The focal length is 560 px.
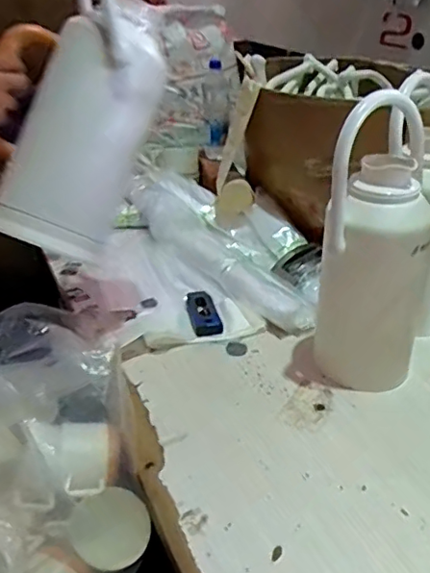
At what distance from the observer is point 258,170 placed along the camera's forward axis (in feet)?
4.500

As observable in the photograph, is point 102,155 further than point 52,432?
Yes

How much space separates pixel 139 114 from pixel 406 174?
0.434m

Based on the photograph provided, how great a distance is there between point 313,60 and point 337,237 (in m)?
0.842

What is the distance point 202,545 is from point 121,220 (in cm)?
96.3

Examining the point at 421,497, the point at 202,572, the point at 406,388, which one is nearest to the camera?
the point at 202,572

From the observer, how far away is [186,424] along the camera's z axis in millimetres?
854

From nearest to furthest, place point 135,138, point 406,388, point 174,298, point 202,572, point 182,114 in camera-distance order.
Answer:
point 202,572 → point 406,388 → point 135,138 → point 174,298 → point 182,114

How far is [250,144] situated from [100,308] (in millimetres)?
539

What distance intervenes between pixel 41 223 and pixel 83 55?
0.818ft

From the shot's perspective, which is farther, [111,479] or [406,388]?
[406,388]

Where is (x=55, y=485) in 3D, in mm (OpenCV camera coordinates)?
(-215, 272, 781)

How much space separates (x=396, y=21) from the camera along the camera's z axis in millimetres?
2094

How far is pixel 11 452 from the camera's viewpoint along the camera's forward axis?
2.582 feet

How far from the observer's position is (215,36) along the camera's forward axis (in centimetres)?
186.8

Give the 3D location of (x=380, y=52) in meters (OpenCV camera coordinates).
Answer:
(0.697, -0.979, 2.359)

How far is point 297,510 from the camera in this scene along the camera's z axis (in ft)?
2.279

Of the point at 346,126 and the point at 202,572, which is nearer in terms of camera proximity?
the point at 202,572

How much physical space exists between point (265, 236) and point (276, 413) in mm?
561

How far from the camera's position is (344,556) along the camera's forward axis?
0.634 meters

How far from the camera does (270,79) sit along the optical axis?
136.9 cm

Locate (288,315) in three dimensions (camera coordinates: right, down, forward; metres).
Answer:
(0.138, 0.055, 1.039)

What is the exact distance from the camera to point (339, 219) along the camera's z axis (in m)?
0.760
